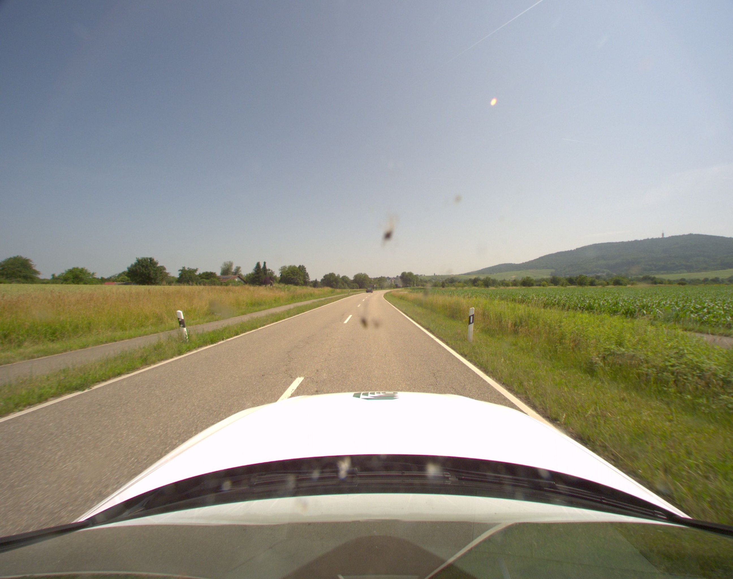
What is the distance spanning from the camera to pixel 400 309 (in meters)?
21.2

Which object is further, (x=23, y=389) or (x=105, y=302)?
(x=105, y=302)

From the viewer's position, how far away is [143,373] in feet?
16.6

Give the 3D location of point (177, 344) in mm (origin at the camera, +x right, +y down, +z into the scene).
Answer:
(-4726, 1358, 6673)

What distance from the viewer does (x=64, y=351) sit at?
7.97 m

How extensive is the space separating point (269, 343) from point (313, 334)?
5.69ft

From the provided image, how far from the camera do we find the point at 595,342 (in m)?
5.48

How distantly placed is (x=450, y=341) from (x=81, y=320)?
13.1 meters

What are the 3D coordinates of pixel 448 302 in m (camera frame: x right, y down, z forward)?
(4.21, 0.77, 15.13)

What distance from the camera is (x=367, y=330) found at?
1028cm

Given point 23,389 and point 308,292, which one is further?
point 308,292

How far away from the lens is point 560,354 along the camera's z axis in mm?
6014

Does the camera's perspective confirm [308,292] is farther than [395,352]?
Yes

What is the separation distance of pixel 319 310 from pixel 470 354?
14.7 m

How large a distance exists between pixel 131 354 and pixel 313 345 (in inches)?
168

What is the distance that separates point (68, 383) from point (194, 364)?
1735 mm

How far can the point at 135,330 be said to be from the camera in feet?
37.1

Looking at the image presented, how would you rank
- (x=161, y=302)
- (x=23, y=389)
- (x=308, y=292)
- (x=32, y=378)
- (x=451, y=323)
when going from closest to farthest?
1. (x=23, y=389)
2. (x=32, y=378)
3. (x=451, y=323)
4. (x=161, y=302)
5. (x=308, y=292)

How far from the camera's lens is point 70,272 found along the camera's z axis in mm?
72544

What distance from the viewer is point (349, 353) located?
6587 mm

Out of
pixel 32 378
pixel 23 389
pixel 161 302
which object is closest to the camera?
pixel 23 389

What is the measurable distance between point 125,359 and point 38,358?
3749mm

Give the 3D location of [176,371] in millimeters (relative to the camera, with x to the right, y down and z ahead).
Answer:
(-3742, 1572, 5248)
